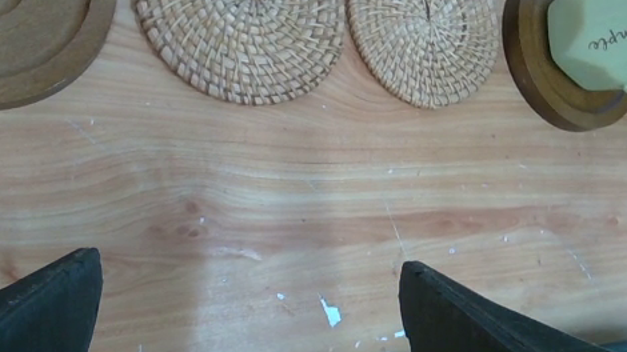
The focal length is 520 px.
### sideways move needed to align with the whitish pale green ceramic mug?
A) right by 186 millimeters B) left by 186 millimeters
A) right by 186 millimeters

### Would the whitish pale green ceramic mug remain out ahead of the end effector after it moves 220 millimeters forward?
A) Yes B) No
B) No

